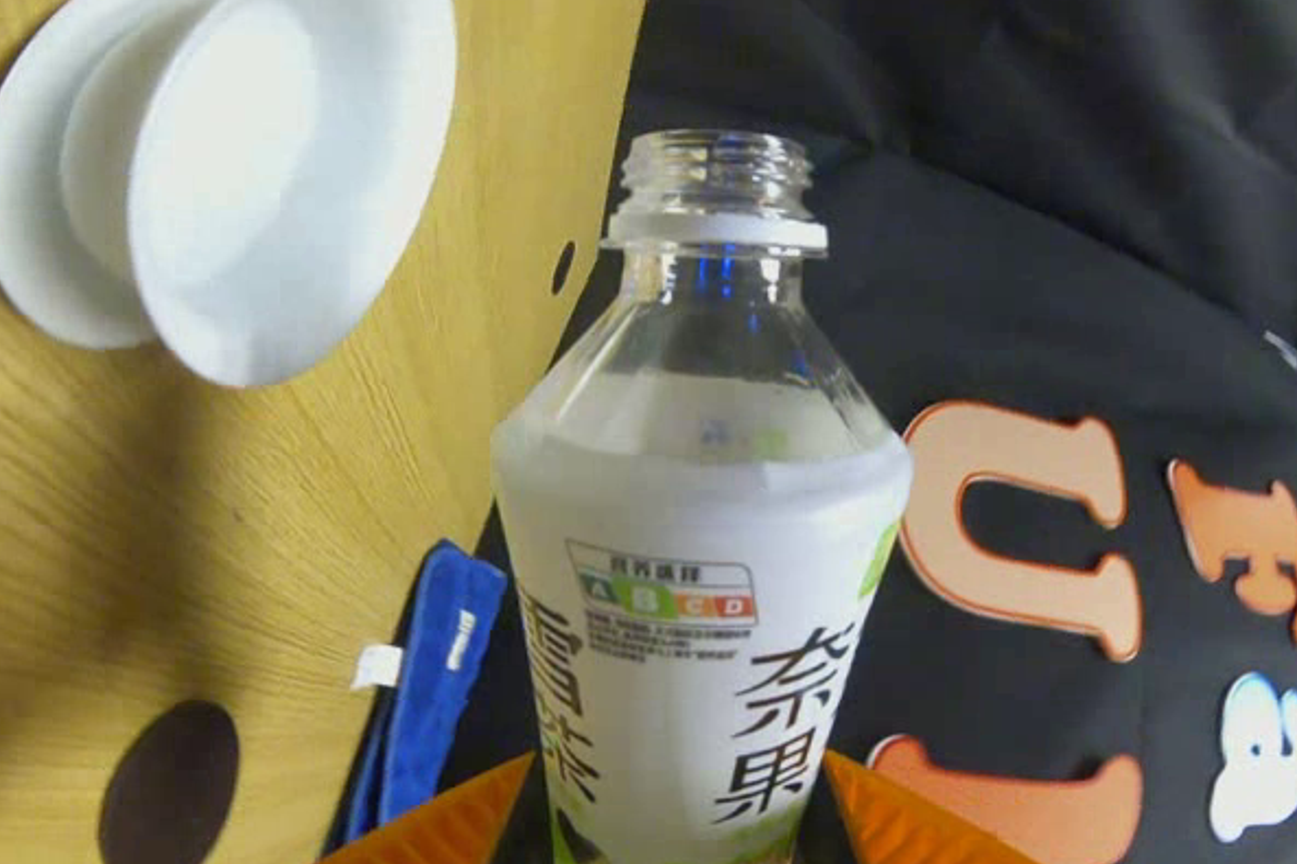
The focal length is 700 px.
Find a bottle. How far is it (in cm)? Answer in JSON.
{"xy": [698, 456], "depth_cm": 7.6}
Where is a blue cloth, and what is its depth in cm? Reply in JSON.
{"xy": [456, 593], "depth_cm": 44.5}
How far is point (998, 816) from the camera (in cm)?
45.4
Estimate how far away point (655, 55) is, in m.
0.68
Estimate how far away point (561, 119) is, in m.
0.41
